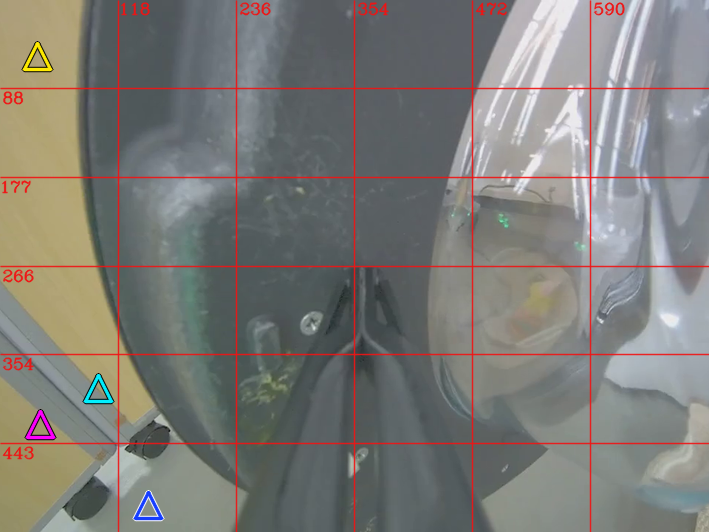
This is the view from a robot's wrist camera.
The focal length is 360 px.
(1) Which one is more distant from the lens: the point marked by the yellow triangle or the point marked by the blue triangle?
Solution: point marked by the blue triangle
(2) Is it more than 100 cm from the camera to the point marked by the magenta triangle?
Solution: no
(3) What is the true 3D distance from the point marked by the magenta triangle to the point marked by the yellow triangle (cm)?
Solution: 58.2
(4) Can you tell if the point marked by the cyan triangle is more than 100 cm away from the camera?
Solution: no
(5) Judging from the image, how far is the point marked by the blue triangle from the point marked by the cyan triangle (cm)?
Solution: 22.9
